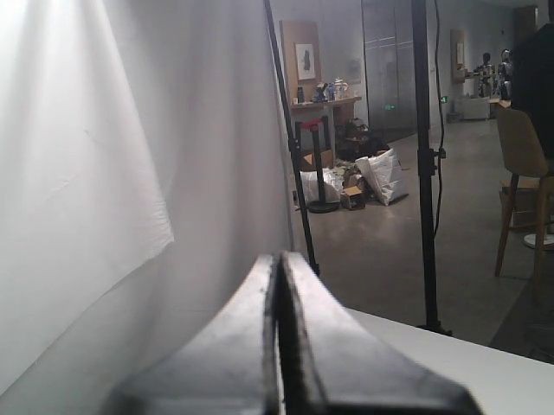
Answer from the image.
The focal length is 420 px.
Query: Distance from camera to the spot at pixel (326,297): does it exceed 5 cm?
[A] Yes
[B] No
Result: [A] Yes
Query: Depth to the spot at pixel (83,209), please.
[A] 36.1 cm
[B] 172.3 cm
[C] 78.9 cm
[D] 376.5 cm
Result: [C] 78.9 cm
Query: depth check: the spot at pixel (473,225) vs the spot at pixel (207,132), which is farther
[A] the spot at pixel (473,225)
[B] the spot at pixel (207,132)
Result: [A] the spot at pixel (473,225)
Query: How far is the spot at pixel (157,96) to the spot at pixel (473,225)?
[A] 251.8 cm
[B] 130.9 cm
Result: [A] 251.8 cm
